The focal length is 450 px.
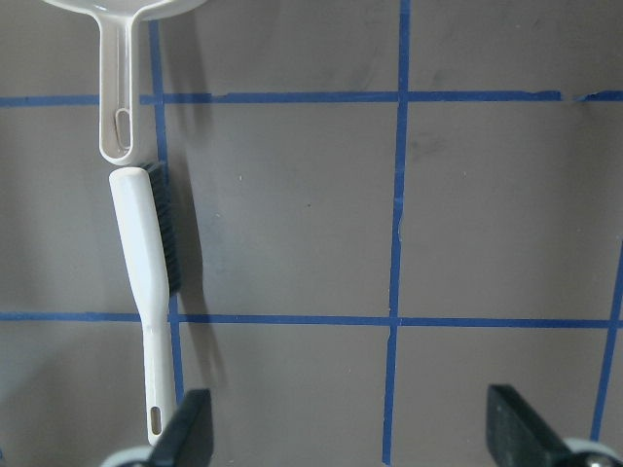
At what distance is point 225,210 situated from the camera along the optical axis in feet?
1.55

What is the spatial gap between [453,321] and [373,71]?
275mm

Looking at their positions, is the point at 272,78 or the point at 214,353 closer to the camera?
the point at 272,78

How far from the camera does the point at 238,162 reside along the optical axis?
1.510 feet

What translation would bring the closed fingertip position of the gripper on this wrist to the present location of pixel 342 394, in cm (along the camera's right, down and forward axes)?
(1.8, 12.8, 35.5)

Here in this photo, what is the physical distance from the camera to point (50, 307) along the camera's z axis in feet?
1.67

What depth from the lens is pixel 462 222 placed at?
18.27 inches

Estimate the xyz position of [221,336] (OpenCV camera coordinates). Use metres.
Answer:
(-0.108, 0.119, 0.506)

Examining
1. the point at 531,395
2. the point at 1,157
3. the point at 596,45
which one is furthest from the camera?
the point at 531,395

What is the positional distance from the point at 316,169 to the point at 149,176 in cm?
16.3

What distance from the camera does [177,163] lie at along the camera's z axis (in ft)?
1.52

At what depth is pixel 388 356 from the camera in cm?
50.2

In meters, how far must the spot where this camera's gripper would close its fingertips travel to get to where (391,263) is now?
0.33

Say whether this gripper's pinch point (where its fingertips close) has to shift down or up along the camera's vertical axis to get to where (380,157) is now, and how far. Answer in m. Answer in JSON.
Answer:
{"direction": "up", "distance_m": 0.134}

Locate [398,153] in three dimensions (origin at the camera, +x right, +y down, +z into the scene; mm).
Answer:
(82, -77, 452)

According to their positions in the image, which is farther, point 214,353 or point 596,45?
point 214,353

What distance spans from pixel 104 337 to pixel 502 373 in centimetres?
45.1

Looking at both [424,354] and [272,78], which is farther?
[424,354]

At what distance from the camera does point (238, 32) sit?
1.418 ft

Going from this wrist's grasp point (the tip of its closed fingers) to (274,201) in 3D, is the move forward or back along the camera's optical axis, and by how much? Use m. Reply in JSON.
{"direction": "forward", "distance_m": 0.308}

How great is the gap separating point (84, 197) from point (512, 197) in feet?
1.46

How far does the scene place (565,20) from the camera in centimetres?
41.8

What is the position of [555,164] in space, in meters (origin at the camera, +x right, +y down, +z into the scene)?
(0.237, -0.065, 0.447)

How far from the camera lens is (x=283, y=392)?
0.52 m

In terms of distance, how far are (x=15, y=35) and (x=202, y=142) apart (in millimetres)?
211

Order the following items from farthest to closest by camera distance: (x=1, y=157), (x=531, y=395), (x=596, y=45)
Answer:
(x=531, y=395) > (x=1, y=157) > (x=596, y=45)

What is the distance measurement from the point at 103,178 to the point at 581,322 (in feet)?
1.74
